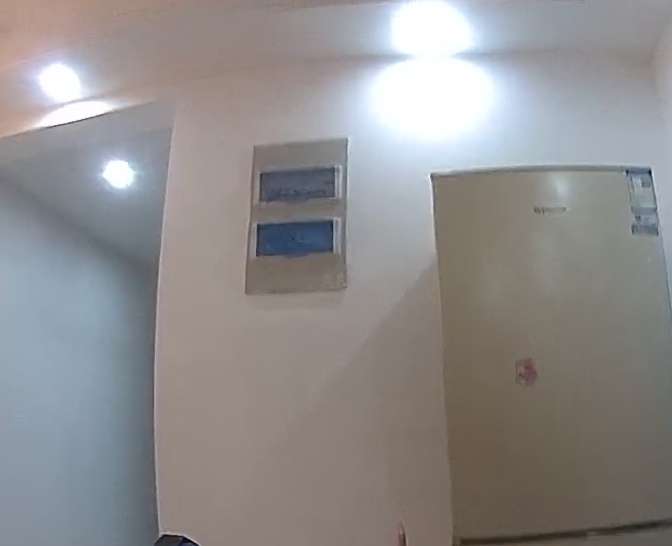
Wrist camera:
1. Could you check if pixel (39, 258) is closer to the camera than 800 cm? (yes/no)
yes
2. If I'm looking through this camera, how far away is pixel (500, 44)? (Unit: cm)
about 203.9 cm
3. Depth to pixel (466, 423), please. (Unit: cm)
about 127.6 cm
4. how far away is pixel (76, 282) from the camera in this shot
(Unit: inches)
about 137.0 in
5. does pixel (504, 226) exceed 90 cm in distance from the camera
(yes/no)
yes
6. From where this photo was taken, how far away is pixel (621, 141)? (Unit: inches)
about 75.8 in
